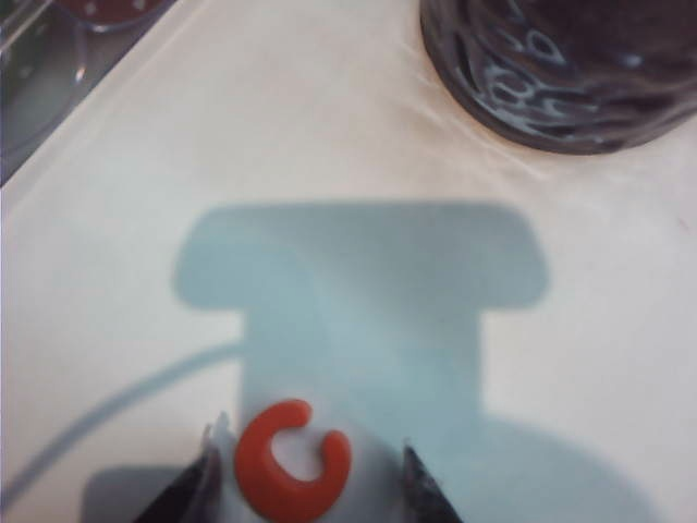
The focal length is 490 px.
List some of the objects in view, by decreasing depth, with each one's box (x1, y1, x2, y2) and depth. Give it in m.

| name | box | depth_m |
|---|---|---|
| clear plastic tray | [0, 0, 171, 183] | 0.108 |
| red C-shaped object | [234, 400, 351, 523] | 0.105 |
| dark brown ceramic cup | [421, 0, 697, 154] | 0.084 |

